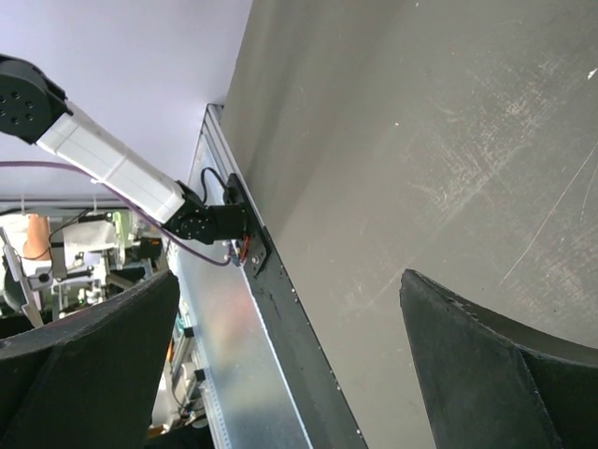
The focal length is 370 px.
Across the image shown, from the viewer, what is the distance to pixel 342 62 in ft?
1.38

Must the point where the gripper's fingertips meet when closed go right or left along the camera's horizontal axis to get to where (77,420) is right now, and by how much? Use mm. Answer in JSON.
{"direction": "left", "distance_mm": 45}

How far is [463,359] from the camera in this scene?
3.70 inches

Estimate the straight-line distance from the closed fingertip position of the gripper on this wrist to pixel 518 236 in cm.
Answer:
20.4

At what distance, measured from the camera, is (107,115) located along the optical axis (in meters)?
0.74

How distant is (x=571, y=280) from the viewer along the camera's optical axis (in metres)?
0.24

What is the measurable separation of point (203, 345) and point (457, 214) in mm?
798

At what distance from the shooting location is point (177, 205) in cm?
55.1

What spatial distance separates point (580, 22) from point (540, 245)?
144mm

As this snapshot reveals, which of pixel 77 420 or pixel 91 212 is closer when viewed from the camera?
pixel 77 420

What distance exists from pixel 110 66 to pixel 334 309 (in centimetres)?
60.0

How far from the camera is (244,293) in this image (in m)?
0.69

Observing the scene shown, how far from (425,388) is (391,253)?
10.23 inches

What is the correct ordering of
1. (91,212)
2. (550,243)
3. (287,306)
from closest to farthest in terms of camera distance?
1. (550,243)
2. (287,306)
3. (91,212)

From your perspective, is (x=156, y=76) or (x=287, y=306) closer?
(x=287, y=306)

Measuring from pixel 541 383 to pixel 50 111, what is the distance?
48.7cm

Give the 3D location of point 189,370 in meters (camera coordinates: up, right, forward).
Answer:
(-0.385, -0.295, 0.979)

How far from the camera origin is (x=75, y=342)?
0.08 meters

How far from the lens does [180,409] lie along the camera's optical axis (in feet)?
3.43

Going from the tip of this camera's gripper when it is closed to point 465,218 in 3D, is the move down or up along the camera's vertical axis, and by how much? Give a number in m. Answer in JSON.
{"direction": "up", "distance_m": 0.028}

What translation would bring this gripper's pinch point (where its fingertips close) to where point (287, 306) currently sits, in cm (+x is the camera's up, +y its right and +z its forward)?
(-9.9, -1.4, 40.8)

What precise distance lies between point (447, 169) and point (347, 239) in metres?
0.15

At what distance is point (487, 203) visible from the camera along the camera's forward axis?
0.939 feet

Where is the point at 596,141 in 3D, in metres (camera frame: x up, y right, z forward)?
(0.053, 0.185, 0.224)

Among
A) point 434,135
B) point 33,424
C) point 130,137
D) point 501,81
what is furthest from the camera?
point 130,137

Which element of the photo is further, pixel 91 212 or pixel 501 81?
pixel 91 212

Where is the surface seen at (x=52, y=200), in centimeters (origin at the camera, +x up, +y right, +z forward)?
(6.2, -56.5, 83.1)
